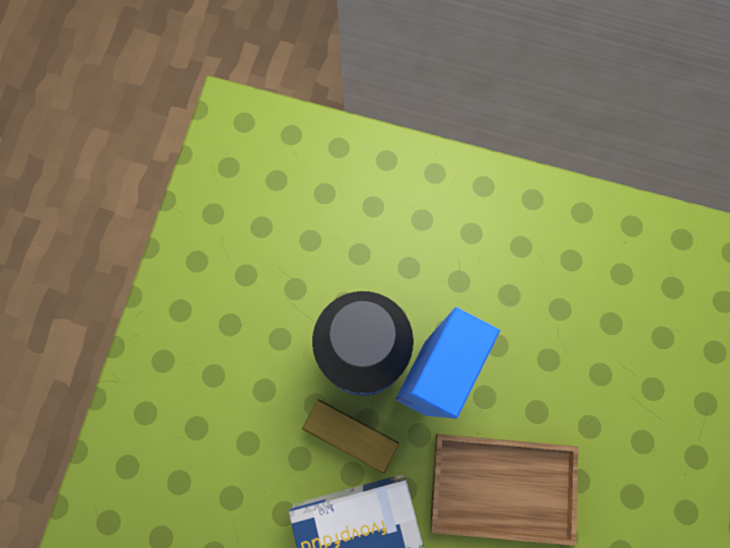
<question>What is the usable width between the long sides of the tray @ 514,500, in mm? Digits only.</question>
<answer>50</answer>
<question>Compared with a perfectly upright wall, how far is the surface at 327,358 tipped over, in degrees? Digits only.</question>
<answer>30</answer>
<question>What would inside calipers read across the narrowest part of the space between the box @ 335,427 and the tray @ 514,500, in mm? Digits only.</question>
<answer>23</answer>
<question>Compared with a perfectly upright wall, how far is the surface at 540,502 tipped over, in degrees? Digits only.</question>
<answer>90</answer>
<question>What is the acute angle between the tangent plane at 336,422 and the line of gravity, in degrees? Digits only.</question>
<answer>90</answer>
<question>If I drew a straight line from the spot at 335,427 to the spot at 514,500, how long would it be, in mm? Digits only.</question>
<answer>116</answer>
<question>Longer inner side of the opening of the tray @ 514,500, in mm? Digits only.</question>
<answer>78</answer>
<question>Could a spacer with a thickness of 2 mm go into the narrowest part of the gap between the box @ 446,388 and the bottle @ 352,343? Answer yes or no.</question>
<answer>yes</answer>
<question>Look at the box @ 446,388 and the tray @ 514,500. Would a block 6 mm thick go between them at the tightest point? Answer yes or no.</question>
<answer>yes</answer>
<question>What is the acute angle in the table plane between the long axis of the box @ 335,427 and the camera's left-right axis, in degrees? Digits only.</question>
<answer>28</answer>
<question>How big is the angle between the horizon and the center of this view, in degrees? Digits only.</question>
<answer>79</answer>
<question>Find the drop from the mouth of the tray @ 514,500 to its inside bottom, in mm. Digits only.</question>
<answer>9</answer>
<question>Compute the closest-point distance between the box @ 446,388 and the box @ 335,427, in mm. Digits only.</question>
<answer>22</answer>
